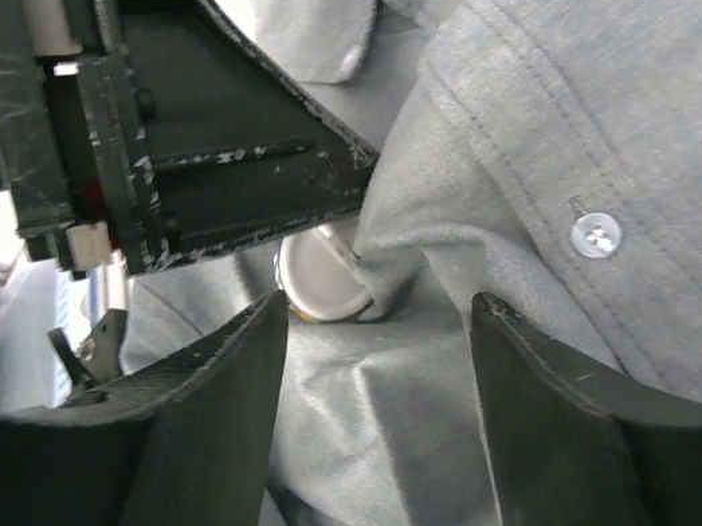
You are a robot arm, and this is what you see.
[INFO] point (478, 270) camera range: 14.1 centimetres
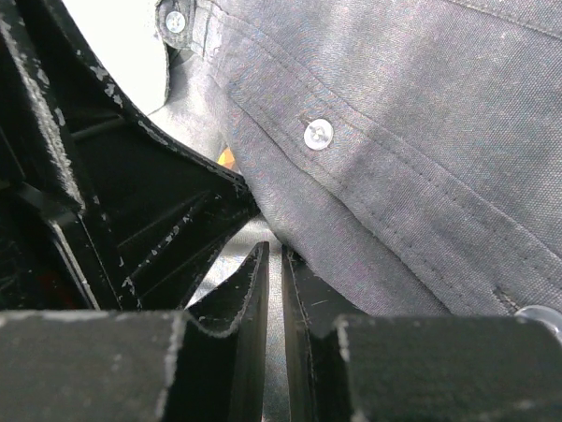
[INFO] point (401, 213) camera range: 10.7 centimetres
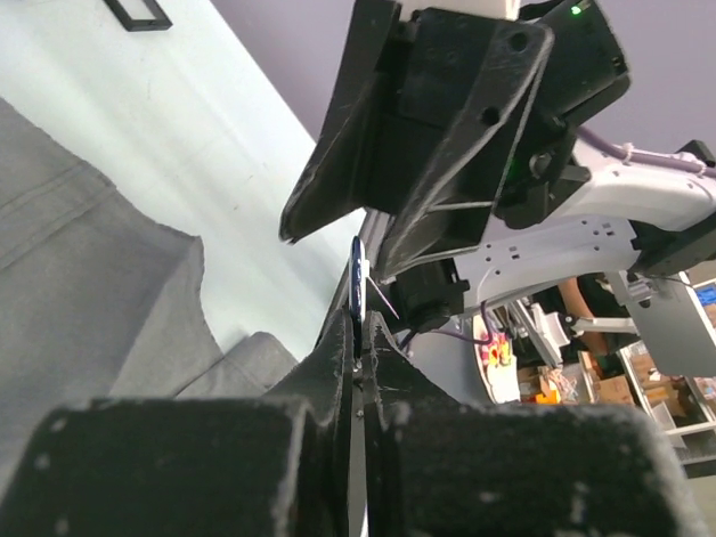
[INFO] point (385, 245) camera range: 16.6 centimetres
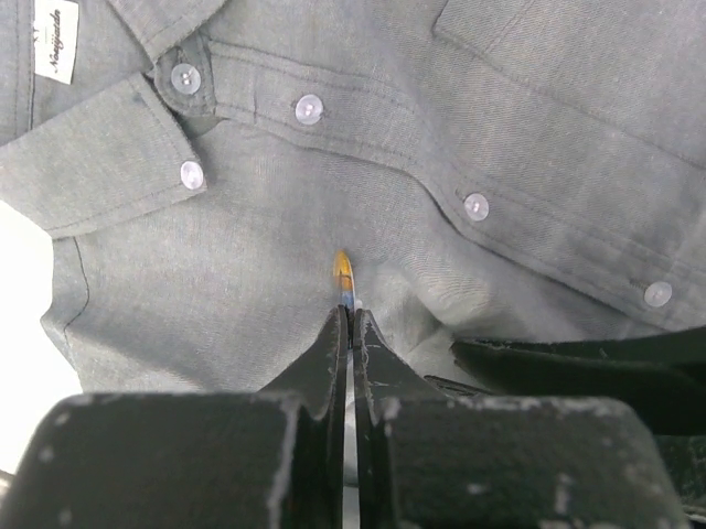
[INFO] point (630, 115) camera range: 16.9 centimetres
